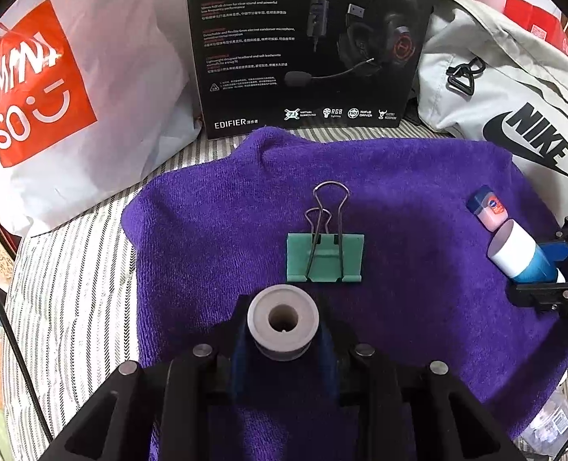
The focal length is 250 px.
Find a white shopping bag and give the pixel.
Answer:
(62,92)

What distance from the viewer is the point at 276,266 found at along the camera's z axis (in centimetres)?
13.8

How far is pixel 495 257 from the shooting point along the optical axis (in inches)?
5.22

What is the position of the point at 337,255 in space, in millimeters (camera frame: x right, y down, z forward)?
(28, 13, 129)

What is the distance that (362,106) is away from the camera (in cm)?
21.9

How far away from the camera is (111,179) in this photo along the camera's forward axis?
15.3cm

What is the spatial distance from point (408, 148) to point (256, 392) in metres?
0.189

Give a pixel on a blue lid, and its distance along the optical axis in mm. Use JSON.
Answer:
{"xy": [479, 198], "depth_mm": 157}

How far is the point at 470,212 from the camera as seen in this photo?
16.8 centimetres

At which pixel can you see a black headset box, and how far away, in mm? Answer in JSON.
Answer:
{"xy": [311, 39], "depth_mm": 156}

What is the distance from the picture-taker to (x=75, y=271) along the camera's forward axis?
138mm

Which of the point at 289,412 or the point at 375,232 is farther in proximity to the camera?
the point at 375,232

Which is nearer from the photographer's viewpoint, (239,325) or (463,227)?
(239,325)

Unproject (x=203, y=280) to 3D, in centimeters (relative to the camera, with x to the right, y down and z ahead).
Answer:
(-4.3, 2.6, 12.7)

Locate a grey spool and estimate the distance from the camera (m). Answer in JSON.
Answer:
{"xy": [282, 318], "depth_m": 0.103}

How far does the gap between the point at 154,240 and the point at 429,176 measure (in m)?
0.204

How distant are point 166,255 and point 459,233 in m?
0.197

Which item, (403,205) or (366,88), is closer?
(403,205)

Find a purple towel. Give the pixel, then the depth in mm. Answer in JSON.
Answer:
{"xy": [409, 209], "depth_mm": 165}

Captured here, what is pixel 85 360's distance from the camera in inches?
4.07

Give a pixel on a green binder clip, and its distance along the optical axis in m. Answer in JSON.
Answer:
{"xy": [325, 256], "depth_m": 0.129}

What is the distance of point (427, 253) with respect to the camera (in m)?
0.145

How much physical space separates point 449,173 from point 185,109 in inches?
9.39
